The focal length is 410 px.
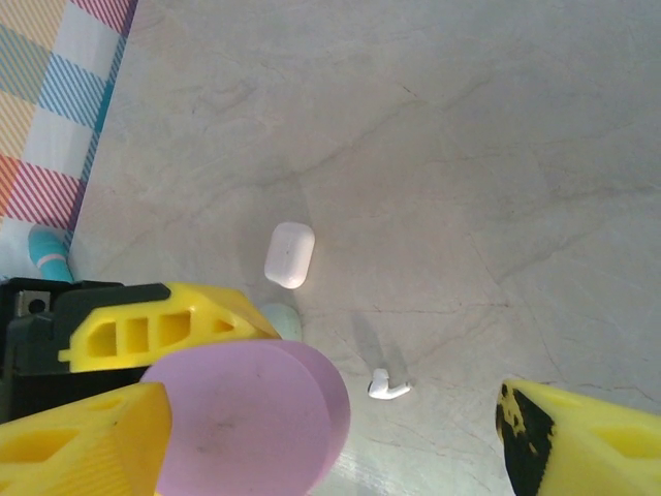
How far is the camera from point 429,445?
0.950 ft

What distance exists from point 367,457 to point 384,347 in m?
0.085

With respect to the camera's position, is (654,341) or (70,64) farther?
(70,64)

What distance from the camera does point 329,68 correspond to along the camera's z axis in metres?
0.406

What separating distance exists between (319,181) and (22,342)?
288 mm

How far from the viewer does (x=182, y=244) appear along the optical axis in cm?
47.8

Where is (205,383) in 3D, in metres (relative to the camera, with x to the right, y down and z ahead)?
(-0.033, 0.037, 0.110)

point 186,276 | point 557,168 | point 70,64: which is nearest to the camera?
point 557,168

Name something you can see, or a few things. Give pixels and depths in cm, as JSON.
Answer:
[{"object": "table", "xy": [465, 155], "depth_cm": 31.5}, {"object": "pink case", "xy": [248, 419], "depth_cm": 10.3}, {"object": "white earbud", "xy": [381, 390], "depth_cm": 30.6}]

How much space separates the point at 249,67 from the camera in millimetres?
474

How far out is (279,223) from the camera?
40.4 cm

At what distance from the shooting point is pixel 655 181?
0.248 m

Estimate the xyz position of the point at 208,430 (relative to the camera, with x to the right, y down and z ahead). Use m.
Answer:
(-0.031, 0.048, 0.107)

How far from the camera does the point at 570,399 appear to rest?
0.079 m

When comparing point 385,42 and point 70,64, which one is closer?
point 385,42

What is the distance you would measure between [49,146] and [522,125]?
26.48 inches

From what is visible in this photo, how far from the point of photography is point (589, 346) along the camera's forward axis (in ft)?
0.820

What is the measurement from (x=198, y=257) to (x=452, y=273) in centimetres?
28.5
